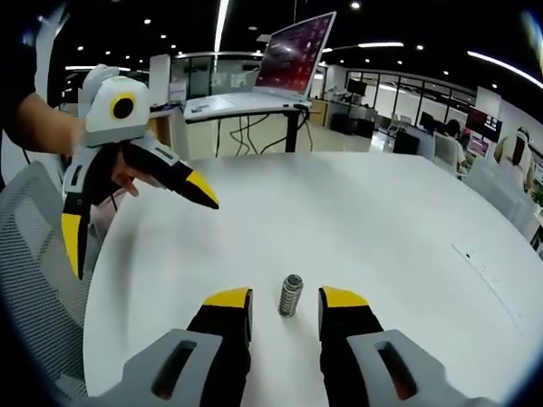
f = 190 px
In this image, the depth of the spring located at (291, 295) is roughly 13.8 centimeters.
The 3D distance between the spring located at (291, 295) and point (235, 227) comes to 14.8 centimeters.
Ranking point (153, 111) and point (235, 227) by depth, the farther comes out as point (153, 111).
